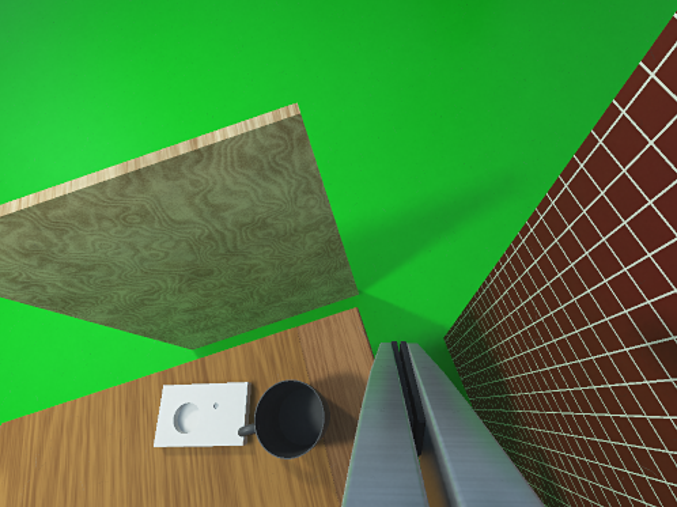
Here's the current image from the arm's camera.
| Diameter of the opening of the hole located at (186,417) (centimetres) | 3.5 |
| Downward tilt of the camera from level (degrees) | 65 |
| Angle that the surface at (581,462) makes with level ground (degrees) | 90 |
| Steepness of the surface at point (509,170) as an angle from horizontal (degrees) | 0 |
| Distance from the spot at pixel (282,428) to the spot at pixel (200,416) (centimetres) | 10.3 |
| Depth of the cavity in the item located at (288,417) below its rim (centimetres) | 6.4 |
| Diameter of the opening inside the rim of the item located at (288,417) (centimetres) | 7.3 |
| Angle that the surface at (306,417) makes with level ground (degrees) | 0 |
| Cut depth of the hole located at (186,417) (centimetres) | 1.0 |
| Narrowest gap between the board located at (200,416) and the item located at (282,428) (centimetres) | 1.5 |
